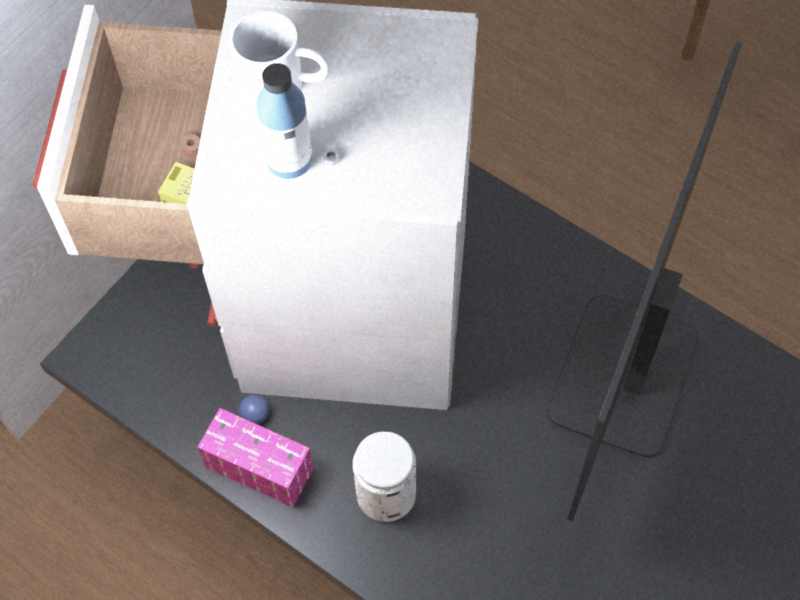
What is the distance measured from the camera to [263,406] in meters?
1.91

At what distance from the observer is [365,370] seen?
184.7cm

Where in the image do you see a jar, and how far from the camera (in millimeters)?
[385, 476], 1750 millimeters

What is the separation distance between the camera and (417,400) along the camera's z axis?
1921 millimetres

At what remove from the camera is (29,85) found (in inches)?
82.27

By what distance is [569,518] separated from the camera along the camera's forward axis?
1.75 meters

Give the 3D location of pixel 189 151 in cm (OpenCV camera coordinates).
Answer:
(-26.5, -18.7, 171.6)

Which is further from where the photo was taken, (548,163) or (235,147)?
(548,163)

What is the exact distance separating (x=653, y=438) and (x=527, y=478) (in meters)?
0.19

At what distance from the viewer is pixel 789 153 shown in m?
2.98

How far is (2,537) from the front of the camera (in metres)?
2.60

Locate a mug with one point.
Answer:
(268,45)

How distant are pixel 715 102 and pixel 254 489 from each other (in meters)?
0.81

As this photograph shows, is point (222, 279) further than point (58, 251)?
No

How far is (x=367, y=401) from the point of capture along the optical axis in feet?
6.37

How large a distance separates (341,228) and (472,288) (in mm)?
551

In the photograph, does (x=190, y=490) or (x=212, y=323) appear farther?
(x=190, y=490)

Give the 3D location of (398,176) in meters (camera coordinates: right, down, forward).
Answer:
(-0.002, -0.137, 1.513)

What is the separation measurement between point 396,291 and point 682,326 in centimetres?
54.9
